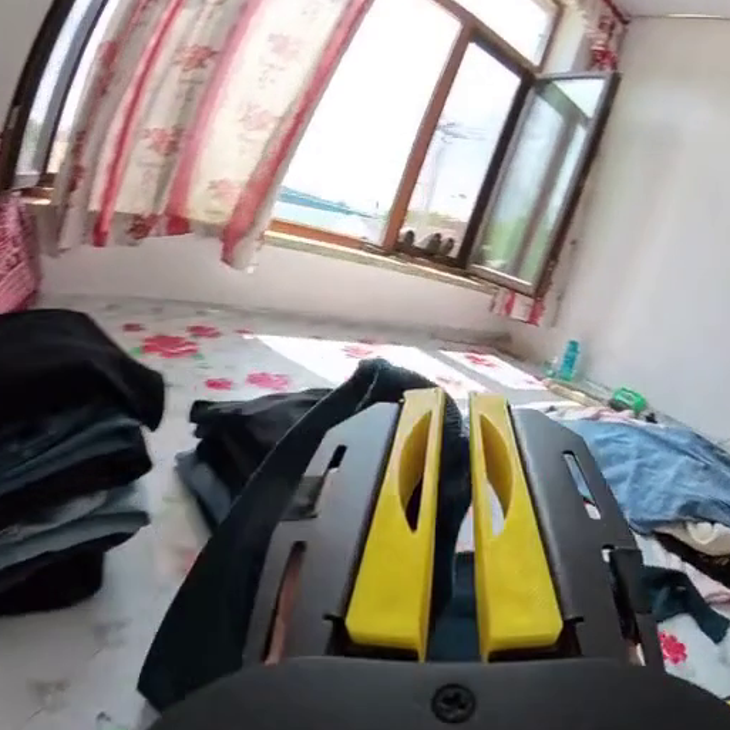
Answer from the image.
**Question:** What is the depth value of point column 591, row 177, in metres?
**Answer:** Roughly 2.454 m.

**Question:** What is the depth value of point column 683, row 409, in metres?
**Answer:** Roughly 1.936 m.

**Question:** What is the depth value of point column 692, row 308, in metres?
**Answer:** Roughly 1.896 m.

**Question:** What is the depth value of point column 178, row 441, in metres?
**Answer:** Roughly 0.947 m.

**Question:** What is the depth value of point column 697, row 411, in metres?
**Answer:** Roughly 1.861 m.

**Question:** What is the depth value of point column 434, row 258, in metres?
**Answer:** Roughly 2.811 m.

